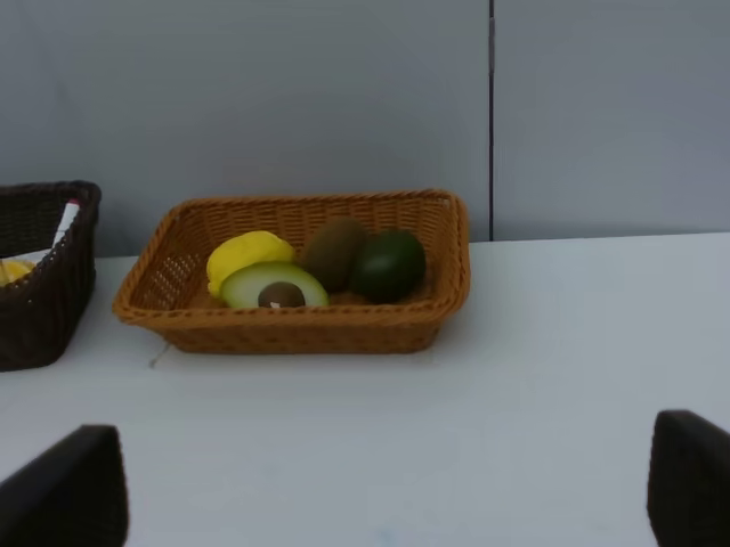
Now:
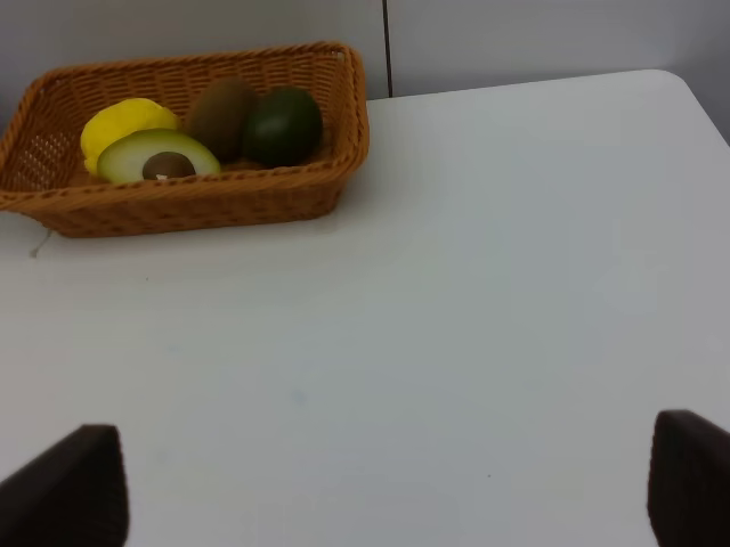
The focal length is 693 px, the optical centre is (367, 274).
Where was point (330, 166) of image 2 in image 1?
[431, 307]
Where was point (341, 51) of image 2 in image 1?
[447, 199]
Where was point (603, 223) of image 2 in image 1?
[706, 386]
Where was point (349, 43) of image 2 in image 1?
[455, 192]
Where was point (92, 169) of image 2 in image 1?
[214, 292]
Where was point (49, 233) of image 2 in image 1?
[168, 346]
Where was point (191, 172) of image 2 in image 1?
[301, 302]
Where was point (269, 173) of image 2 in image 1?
[373, 310]
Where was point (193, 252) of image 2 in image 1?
[294, 376]
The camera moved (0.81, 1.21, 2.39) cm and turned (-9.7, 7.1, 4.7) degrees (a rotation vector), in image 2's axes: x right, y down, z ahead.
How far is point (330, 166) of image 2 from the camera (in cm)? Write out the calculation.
Same point in image 1: (431, 307)
Lens distortion: small
With the camera's turn undone = (431, 307) rotated by (9.7, -7.1, -4.7) degrees = (343, 187)
Parallax in y = 187 − 166 = 21 px
Pixels from centre = 187 − 274 = -87 px
Depth = (focal length × move down − pixels from centre × move ahead) ÷ parallax = (693 × 1.21 − (-87) × 2.39) ÷ 21 = (838.53 − (-207.93)) ÷ 21 = 1046.46 ÷ 21 = 49.8 cm
